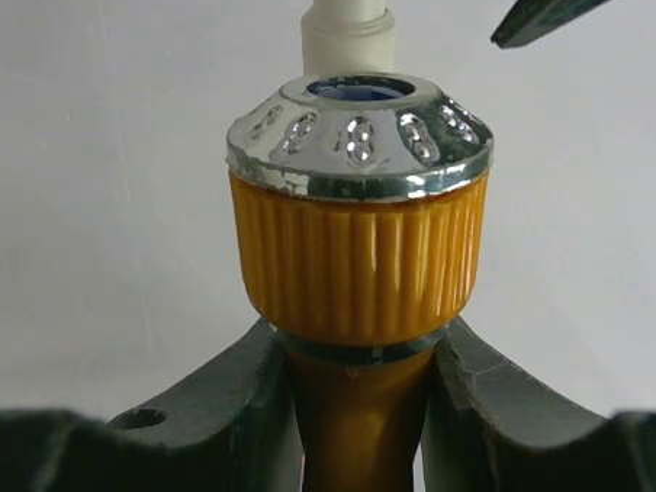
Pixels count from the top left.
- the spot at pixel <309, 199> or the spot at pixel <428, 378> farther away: the spot at pixel <428, 378>
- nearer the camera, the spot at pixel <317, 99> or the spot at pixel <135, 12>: the spot at pixel <317, 99>
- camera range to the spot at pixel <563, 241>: 24 inches
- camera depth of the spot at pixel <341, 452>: 4 inches
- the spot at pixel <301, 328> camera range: 3 inches
